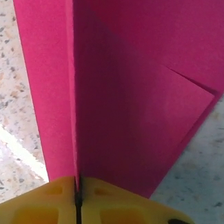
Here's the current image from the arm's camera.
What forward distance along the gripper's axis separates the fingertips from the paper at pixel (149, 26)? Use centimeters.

Approx. 2.7 cm

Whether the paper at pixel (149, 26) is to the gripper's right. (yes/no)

Yes

